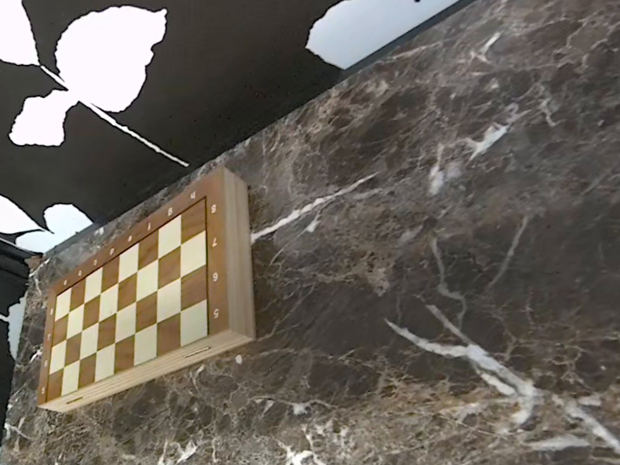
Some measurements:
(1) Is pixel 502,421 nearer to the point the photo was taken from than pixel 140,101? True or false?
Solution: True.
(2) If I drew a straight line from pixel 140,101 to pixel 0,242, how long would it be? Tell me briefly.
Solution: The distance from pixel 140,101 to pixel 0,242 is 321 mm.
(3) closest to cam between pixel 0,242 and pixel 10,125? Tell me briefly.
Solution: Looking at pixel 0,242 and pixel 10,125, what sits nearer the lens is pixel 10,125.
